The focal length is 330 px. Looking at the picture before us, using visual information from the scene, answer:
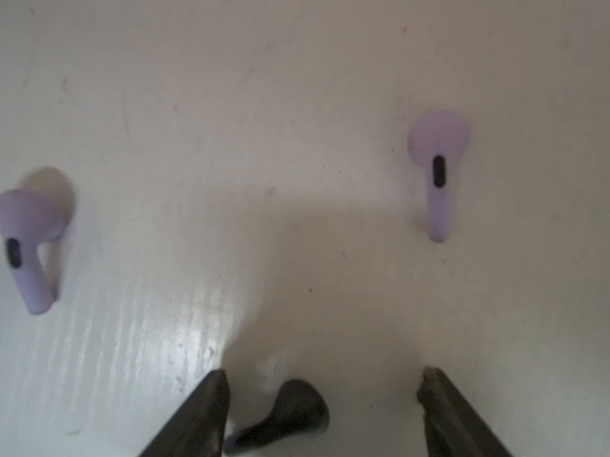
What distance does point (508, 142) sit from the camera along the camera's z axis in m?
0.089

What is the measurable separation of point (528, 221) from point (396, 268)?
40 mm

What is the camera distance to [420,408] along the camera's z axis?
0.334 ft

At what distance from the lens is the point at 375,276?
0.097m

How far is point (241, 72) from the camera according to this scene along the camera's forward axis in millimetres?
89

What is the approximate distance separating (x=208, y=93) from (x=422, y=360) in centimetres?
9.6

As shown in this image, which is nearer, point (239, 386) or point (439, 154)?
point (439, 154)

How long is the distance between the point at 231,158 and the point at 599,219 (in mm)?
108

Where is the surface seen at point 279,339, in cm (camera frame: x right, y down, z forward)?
(-0.7, 3.1, 10.1)

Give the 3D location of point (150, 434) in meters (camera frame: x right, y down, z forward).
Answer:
(-0.046, 0.057, 0.106)

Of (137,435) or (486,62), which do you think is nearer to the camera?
(486,62)

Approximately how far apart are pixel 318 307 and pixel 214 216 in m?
0.039

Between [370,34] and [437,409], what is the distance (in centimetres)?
9.2

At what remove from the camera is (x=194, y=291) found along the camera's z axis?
0.100 m

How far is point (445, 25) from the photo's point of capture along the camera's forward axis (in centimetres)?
8.5

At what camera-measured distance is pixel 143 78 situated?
0.090 m

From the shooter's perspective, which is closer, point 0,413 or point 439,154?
point 439,154

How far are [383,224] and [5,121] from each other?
0.358 ft

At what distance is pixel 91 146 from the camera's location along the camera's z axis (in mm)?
94

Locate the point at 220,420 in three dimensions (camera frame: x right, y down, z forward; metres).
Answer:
(-0.023, 0.049, 0.096)

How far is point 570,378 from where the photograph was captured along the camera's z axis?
3.84 inches
